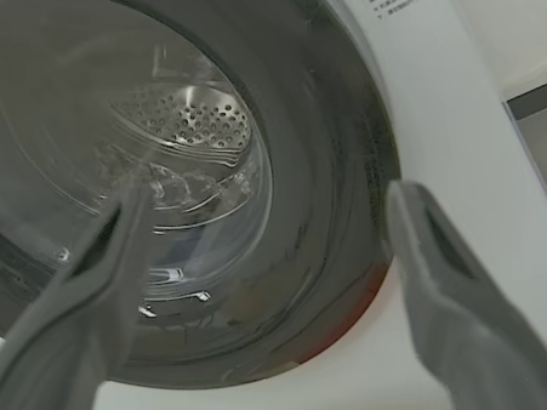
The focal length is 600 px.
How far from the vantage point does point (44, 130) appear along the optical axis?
564 mm

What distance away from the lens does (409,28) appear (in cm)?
41.7

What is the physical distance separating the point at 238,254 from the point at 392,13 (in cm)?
25.3

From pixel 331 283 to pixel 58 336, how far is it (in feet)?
1.387

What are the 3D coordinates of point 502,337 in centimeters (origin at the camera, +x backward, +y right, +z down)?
(-8.0, 3.0, 1.7)

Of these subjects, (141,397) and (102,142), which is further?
(141,397)

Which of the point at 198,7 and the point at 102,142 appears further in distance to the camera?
the point at 102,142

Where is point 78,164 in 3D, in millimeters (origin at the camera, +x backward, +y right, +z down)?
(-592, -196, -41)

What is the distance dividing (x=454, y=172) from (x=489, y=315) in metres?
0.416

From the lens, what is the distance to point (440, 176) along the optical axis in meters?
0.485

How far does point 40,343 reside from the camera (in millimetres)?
81

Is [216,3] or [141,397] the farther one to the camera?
[141,397]

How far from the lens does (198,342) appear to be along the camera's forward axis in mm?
588

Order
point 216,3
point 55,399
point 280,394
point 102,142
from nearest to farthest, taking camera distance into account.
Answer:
1. point 55,399
2. point 216,3
3. point 102,142
4. point 280,394

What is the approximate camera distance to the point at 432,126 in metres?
0.459

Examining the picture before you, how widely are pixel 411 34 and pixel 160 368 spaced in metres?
0.410

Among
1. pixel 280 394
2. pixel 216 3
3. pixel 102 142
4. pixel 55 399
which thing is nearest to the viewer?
pixel 55 399

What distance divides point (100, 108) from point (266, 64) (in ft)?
0.684

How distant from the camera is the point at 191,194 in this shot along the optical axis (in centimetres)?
58.6

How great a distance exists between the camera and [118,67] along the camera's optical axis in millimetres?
507

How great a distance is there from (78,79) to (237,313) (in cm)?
25.4

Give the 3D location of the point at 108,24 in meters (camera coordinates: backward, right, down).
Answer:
(-0.471, -0.133, -0.145)

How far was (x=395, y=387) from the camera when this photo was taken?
64.6cm
